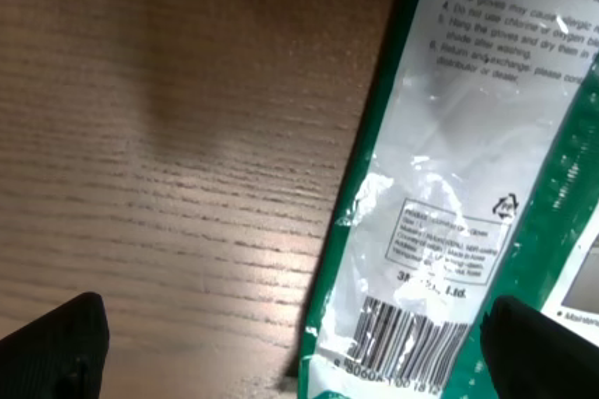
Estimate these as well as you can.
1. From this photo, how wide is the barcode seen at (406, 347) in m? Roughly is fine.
0.03 m.
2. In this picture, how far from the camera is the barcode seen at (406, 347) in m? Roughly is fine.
0.16 m.
